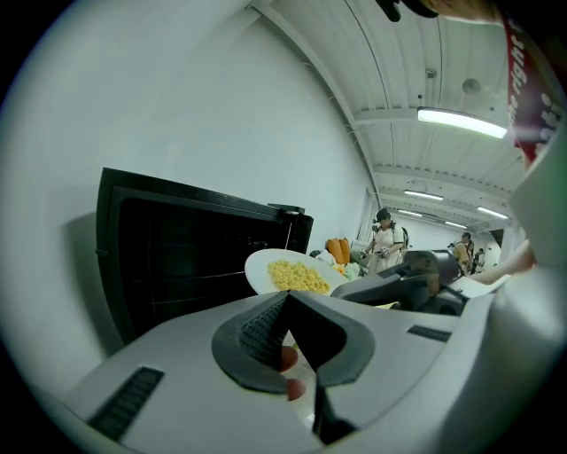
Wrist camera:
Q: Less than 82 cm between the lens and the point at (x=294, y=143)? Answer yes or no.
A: No.
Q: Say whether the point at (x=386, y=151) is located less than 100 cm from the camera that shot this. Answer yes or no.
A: No.
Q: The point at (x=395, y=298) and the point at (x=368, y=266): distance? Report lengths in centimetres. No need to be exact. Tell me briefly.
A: Roughly 261 cm in a straight line.
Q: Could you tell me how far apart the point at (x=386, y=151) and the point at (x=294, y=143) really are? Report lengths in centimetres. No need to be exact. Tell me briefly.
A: About 249 cm.
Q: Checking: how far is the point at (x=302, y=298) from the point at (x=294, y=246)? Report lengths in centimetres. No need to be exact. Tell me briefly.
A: Roughly 25 cm in a straight line.
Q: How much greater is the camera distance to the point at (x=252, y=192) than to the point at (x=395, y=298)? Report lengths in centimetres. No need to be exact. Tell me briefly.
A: The point at (x=252, y=192) is farther by 81 cm.
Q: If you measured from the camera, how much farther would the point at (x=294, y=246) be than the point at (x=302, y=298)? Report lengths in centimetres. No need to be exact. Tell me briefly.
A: The point at (x=294, y=246) is 25 cm farther back.
